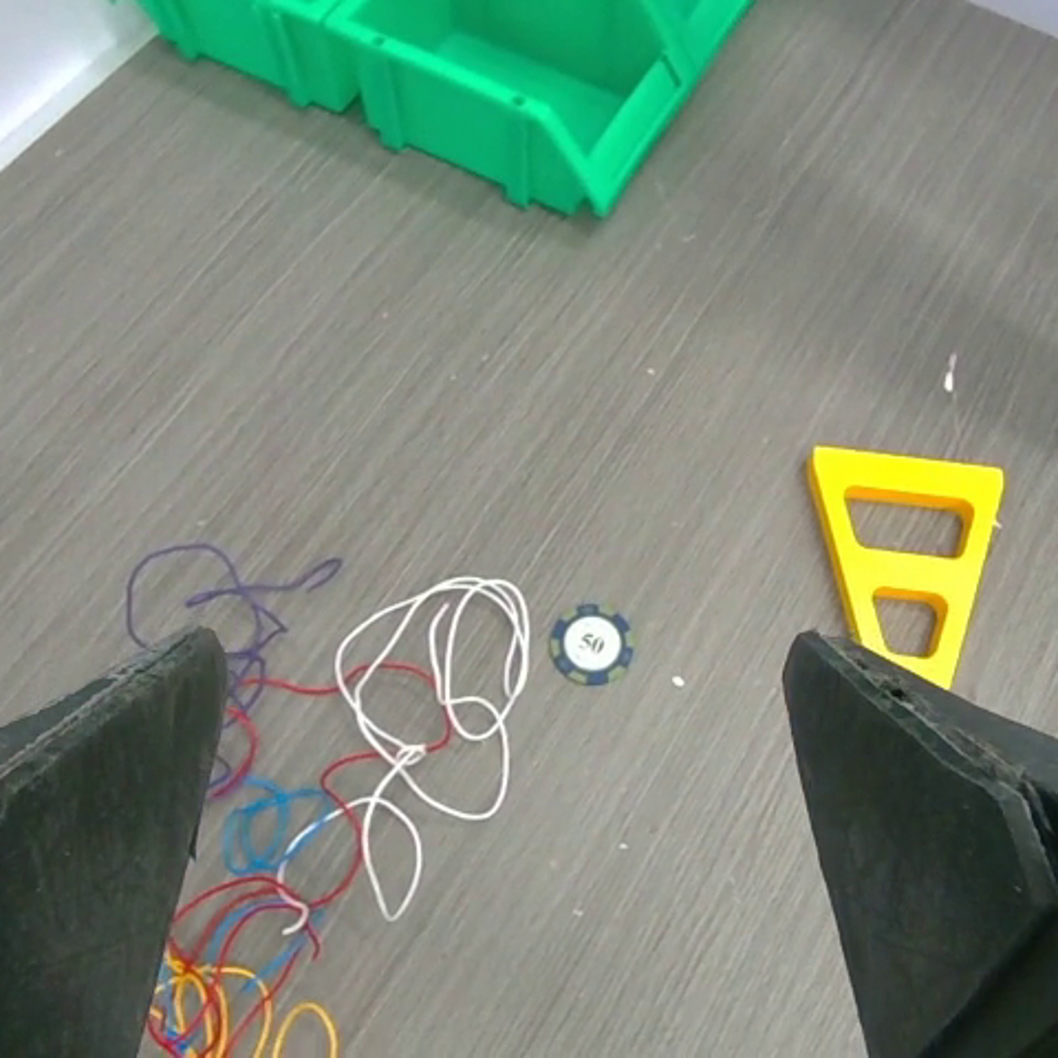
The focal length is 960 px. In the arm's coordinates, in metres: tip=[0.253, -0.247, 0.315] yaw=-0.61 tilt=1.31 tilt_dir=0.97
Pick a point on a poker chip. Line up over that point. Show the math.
Poker chip: pixel (594, 638)
Spot straight below the gripper: (543, 865)
Offset right in the image ≈ 0.025 m
Offset up in the image ≈ 0.104 m
Image right, in the arm's axes = (cos(yaw), sin(yaw)) = (cos(-0.61), sin(-0.61)) = (0.820, -0.573)
Image up, in the arm's axes = (-sin(yaw), cos(yaw)) = (0.573, 0.820)
Move = offset right × image right + offset up × image up = 0.025 × (0.820, -0.573) + 0.104 × (0.573, 0.820) = (0.080, 0.071) m
New position = tip + move = (0.253, -0.247) + (0.080, 0.071) = (0.333, -0.176) m
Distance to move = √(0.080² + 0.071²) = 0.107 m
Lined up before moving (within 0.02 m)? 0.107 ≥ 0.02, so no
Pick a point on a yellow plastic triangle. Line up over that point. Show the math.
Yellow plastic triangle: pixel (851, 474)
Spot straight below the gripper: (543, 865)
Offset right in the image ≈ 0.157 m
Offset up in the image ≈ 0.185 m
Image right, in the arm's axes = (cos(yaw), sin(yaw)) = (cos(-0.61), sin(-0.61)) = (0.820, -0.573)
Image up, in the arm's axes = (-sin(yaw), cos(yaw)) = (0.573, 0.820)
Move = offset right × image right + offset up × image up = 0.157 × (0.820, -0.573) + 0.185 × (0.573, 0.820) = (0.235, 0.062) m
New position = tip + move = (0.253, -0.247) + (0.235, 0.062) = (0.488, -0.185) m
Distance to move = √(0.235² + 0.062²) = 0.243 m
Lined up before moving (within 0.02 m)? 0.243 ≥ 0.02, so no
